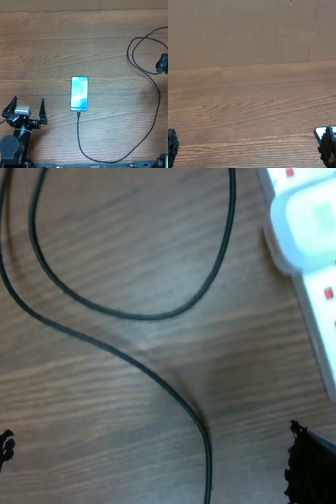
**Question:** Could you tell me the side and height adjustment to line the gripper up with the charger at (206, 449), in cm? A rough figure will do. Just the number. Count right and down as positive.
**Answer:** 5, 11

**Question:** Tell the distance of the fingers tips to the white plug block at (328, 215). Answer in cm. A rough figure will do. Just the number.
**Answer:** 16

**Question:** Depth of the charger at (206, 449) from the viewer, in cm? A rough figure will do. Just the number.
**Answer:** 24

